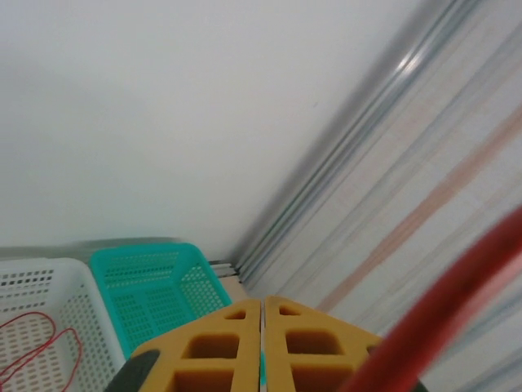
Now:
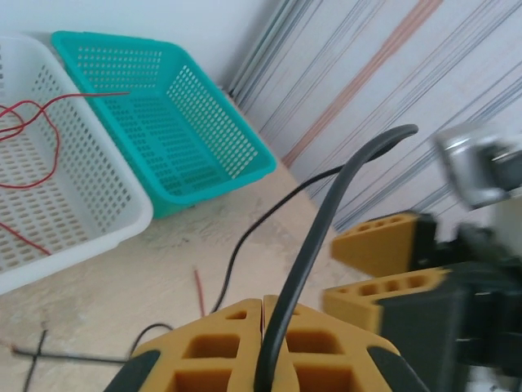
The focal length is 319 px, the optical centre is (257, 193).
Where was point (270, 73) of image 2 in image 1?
[274, 258]
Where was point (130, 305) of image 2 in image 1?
out of view
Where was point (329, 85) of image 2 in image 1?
[326, 279]
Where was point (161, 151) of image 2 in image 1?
hidden
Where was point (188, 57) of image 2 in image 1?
[200, 254]
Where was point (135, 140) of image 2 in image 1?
[143, 339]
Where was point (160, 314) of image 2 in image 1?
out of view
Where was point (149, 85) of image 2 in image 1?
[165, 276]
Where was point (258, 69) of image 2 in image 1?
[263, 253]
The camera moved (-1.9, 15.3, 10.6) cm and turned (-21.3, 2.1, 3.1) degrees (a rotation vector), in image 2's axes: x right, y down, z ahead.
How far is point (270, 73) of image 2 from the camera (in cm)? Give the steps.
Same point in image 1: (274, 258)
Lens distortion: small
With the camera's turn undone = (274, 258) rotated by (21.3, -2.1, -3.1) degrees = (262, 137)
Shift in y = 137 - 73 = 64 px
Pixels from centre = 137 - 193 = -56 px
Depth = (focal length * move down - pixels from centre * move ahead) / shift = (319 * 15.3 - (-56) * 10.6) / 64 = (4880.7 - (-593.6)) / 64 = 5474.3 / 64 = 85.5 cm
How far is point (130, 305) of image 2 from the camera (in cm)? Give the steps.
Same point in image 1: out of view, so can't triangulate
Depth: about 40.9 cm
